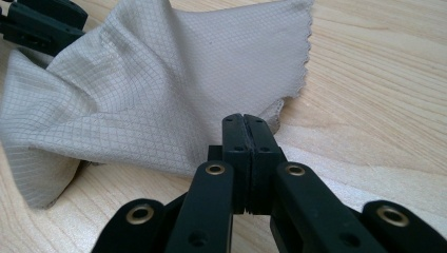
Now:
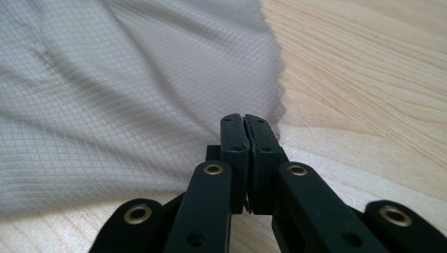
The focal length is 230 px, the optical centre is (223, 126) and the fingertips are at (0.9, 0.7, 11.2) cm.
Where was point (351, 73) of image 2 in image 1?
[410, 107]
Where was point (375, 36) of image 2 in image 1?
[433, 67]
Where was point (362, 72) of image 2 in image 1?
[423, 106]
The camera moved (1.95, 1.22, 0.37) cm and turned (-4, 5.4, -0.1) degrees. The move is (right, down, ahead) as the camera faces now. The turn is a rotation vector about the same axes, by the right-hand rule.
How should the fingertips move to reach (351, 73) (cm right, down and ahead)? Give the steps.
Match in image 1: (410, 107)
Lens distortion: small
With the camera's turn undone = (410, 107) rotated by (4, -5.4, 0.1) degrees = (378, 93)
Shift in x = 378 − 351 = 27 px
Pixels from centre = 378 − 223 = 155 px
Depth = (focal length × move right − pixels from centre × move ahead) / shift = (230 × 1.95 − 155 × 0.37) / 27 = (448.5 − 57.35) / 27 = 391.15 / 27 = 14.5 cm
Right of the camera = (x − centre x) × depth / focal length = (351 − 223) × 14.5 / 230 = 8.1 cm
Down from the camera = (y − centre y) × depth / focal length = (73 − 126) × 14.5 / 230 = -3.3 cm
From the fingertips = (right, down, depth) − fingertips = (8.1, -3.3, 14.5) − (0.9, 0.7, 11.2) = (7.2, -4.0, 3.3) cm
Would the fingertips close on that exact spot? no
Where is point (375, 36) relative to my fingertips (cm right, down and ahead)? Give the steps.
Match in image 1: (433, 67)
Lens distortion: small
With the camera's turn undone = (433, 67) rotated by (4, -5.4, 0.1) degrees = (400, 55)
Shift in x = 400 − 375 = 25 px
Pixels from centre = 400 − 223 = 177 px
Depth = (focal length × move right − pixels from centre × move ahead) / shift = (230 × 1.95 − 177 × 0.37) / 25 = (448.5 − 65.49) / 25 = 383.01 / 25 = 15.3 cm
Right of the camera ≈ 10.3 cm
Down from the camera ≈ -6.1 cm
From the fingertips = (right, down, depth) − fingertips = (10.3, -6.1, 15.3) − (0.9, 0.7, 11.2) = (9.4, -6.8, 4.1) cm
Would the fingertips close on that exact spot? no
